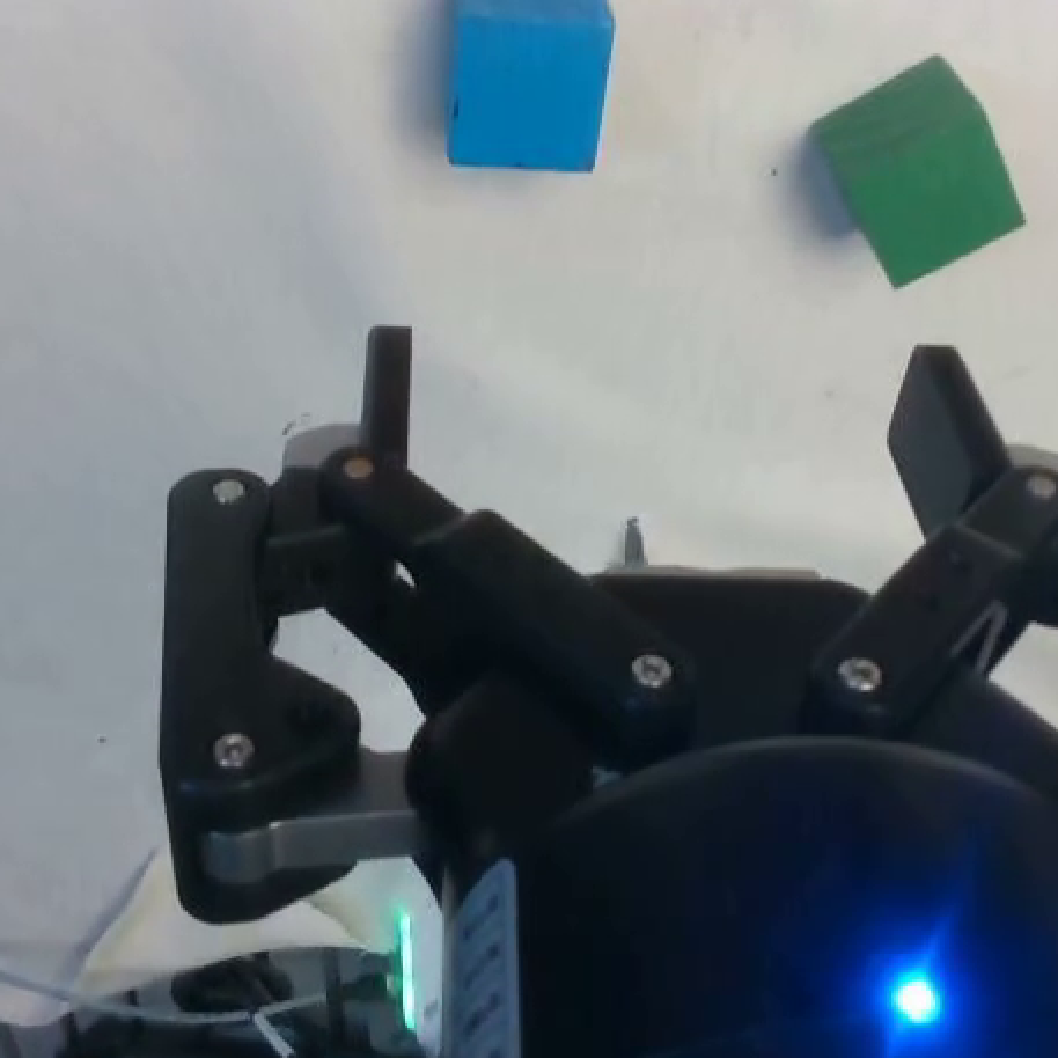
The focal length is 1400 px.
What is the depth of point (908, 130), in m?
0.480
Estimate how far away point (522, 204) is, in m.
0.531
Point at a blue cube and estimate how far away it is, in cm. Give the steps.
Pixel: (531, 65)
Endpoints: (453, 78), (605, 81)
Size in pixels = √((605 − 453)² + (81 − 78)²) = 152 px
Real size ≈ 4.9 cm
Depth = focal length × real size ÷ size in pixels = 1400 × 4.9 ÷ 152 = 45.1 cm
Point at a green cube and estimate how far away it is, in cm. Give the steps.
Pixel: (910, 151)
Endpoints: (879, 86), (964, 256)
Size in pixels = √((964 − 879)² + (256 − 86)²) = 190 px
Real size ≈ 6.8 cm
Depth = focal length × real size ÷ size in pixels = 1400 × 6.8 ÷ 190 = 50.1 cm
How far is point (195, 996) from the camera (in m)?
0.833
